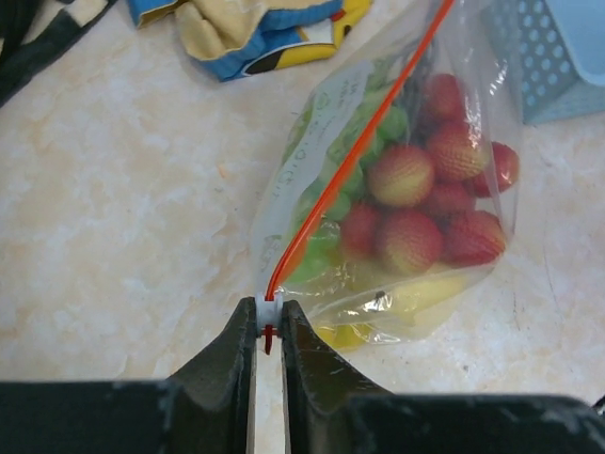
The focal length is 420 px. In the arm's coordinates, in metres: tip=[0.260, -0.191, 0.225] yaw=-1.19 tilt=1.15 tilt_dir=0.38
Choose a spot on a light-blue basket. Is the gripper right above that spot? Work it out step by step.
Light-blue basket: at (560, 43)
Going straight down, the gripper lands at: (271, 310)
Offset right in the image ~ 0.228 m
Offset up in the image ~ 0.234 m
Image right, in the arm's axes = (cos(yaw), sin(yaw)) = (cos(-1.19), sin(-1.19)) = (0.372, -0.928)
Image up, in the arm's axes = (-sin(yaw), cos(yaw)) = (0.928, 0.372)
Move = offset right * image right + offset up * image up = 0.228 * (0.372, -0.928) + 0.234 * (0.928, 0.372) = (0.302, -0.125) m
New position = tip + move = (0.260, -0.191) + (0.302, -0.125) = (0.562, -0.316) m
Distance to move = sqrt(0.302**2 + (-0.125)**2) = 0.327 m
Lined up (within 0.02 m)? 0.327 >= 0.02, so no
